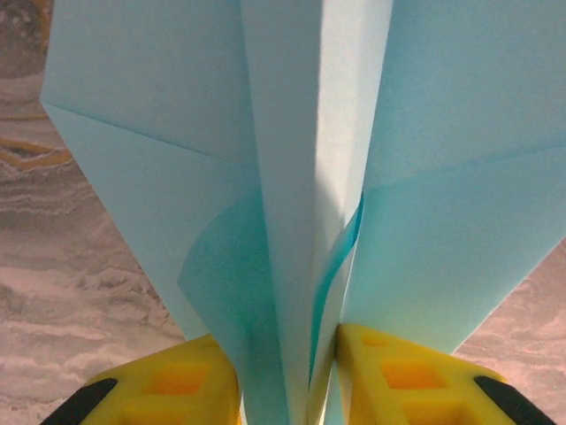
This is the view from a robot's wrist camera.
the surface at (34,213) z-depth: 0.087 m
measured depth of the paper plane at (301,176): 0.073 m
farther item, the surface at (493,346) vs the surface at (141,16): the surface at (493,346)
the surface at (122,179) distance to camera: 0.084 m
